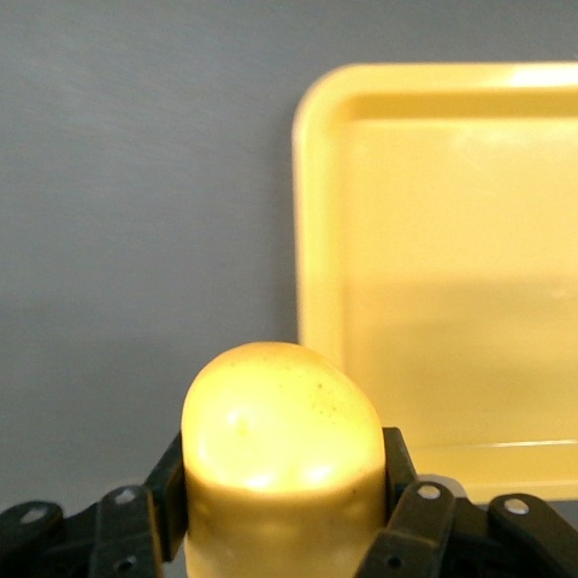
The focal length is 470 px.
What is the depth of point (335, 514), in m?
0.129
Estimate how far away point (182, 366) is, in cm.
30.7
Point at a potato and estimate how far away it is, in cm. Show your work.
Location: (281, 452)
Endpoints: (183, 459), (385, 459)
Apparent size = 385 - 183 = 202 px
Actual size ≈ 6.0 cm
Distance from the camera = focal length * actual size / apparent size = 470 * 6.0 / 202 = 14.0 cm
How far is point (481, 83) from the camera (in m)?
0.254
